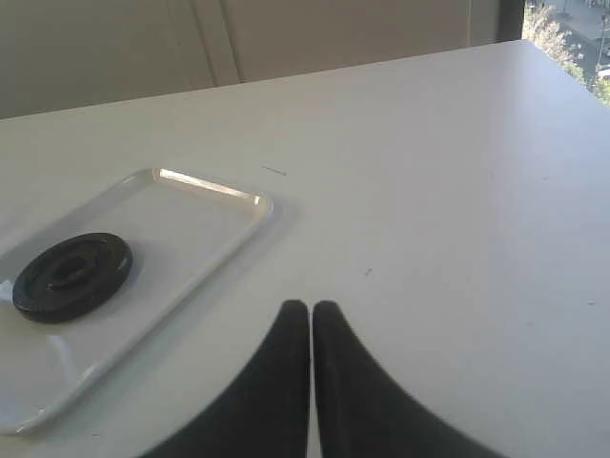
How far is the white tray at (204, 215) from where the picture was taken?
0.437 metres, roughly.
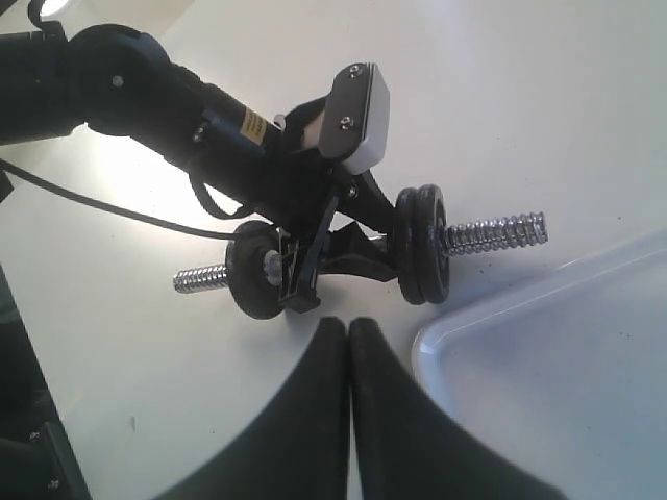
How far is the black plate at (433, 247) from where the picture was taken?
0.323 metres, roughly.
